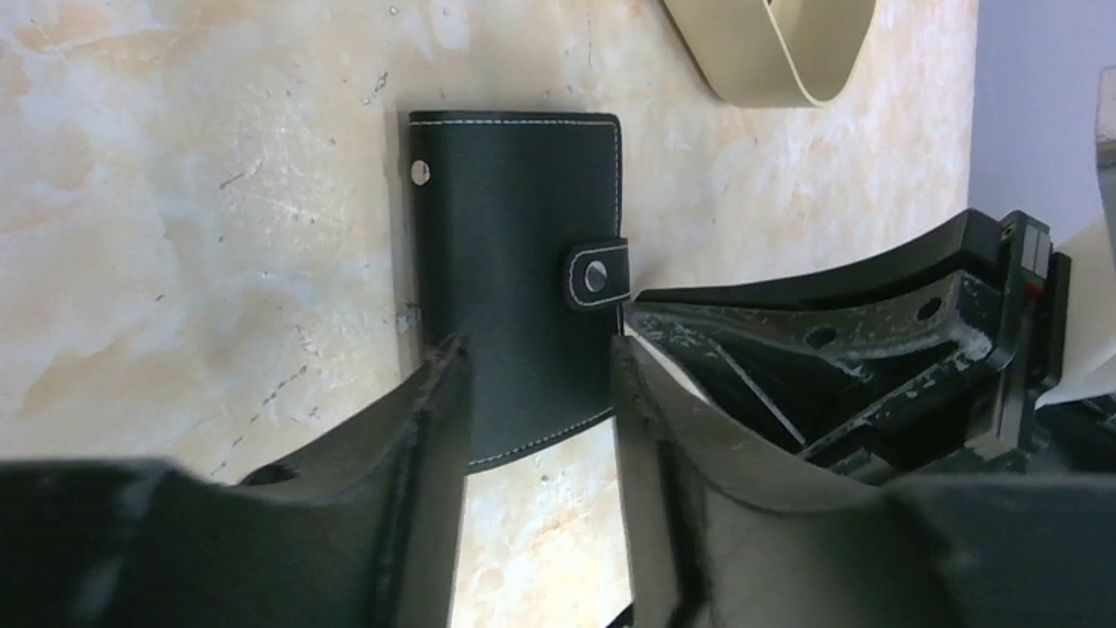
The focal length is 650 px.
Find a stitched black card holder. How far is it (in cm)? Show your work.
Position in the image: (514, 172)
Opposite edges: (512, 113), (532, 452)
Span in pixels = sqrt((532 - 512)**2 + (452 - 113)**2) = 340 px
Real span ~ 10.5 cm
Depth = focal length * real span / span in pixels = 650 * 10.5 / 340 = 20.1 cm
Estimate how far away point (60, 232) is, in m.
0.13
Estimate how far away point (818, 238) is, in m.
0.38
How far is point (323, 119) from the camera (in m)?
0.16
